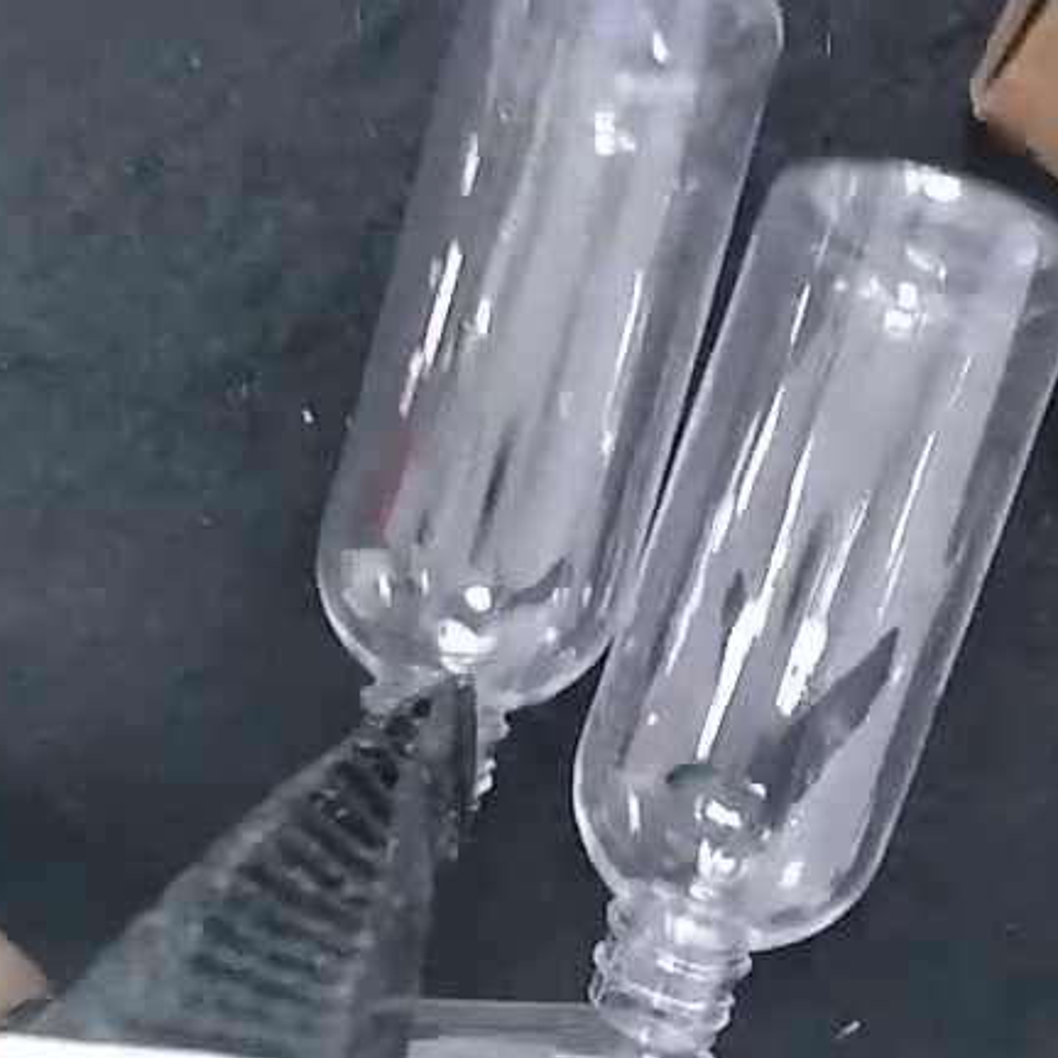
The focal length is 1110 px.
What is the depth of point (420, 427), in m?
0.151
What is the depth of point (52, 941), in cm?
17.5
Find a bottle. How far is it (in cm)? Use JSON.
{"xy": [591, 133], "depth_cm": 14.7}
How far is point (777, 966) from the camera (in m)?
0.168
